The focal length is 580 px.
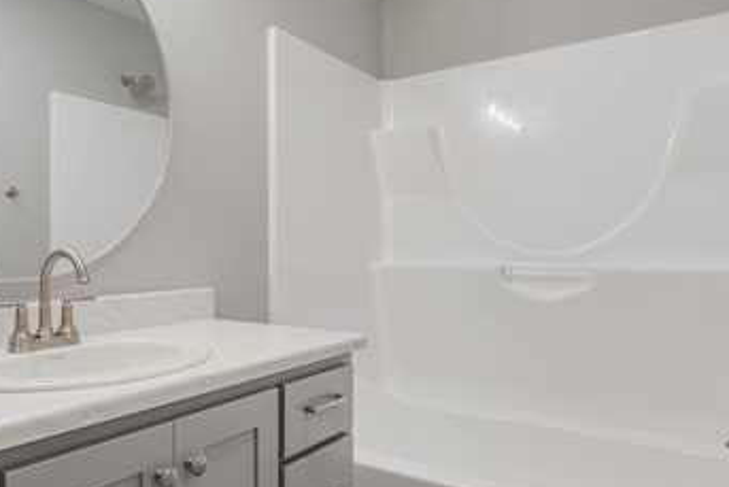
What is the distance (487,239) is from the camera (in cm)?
264

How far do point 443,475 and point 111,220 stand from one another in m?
1.18

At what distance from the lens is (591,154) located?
247 centimetres

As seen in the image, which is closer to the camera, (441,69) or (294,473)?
(294,473)

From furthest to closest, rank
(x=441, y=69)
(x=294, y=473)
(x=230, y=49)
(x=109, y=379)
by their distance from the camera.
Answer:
(x=441, y=69) → (x=230, y=49) → (x=294, y=473) → (x=109, y=379)

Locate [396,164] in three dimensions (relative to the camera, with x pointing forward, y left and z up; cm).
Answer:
(282, -13, 37)

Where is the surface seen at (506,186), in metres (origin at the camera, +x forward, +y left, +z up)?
(2.61, -0.59, 0.25)

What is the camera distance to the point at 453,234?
2715 millimetres

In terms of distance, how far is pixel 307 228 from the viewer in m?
2.31

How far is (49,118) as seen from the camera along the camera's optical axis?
137 cm

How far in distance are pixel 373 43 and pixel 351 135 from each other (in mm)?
545

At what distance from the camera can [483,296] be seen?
2.58m

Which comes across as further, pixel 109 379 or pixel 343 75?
pixel 343 75

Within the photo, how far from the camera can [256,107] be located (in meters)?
2.04

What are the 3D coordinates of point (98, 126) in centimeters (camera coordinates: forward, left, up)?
(149, 71, 31)

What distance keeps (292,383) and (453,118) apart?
1.83 meters

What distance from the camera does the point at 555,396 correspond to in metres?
2.42

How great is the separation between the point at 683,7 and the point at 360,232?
1.49 m

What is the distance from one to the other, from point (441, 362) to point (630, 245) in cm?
89

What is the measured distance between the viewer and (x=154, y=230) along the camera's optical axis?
164cm

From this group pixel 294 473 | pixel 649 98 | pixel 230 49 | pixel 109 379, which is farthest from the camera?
pixel 649 98

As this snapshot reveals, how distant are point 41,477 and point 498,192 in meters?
2.21
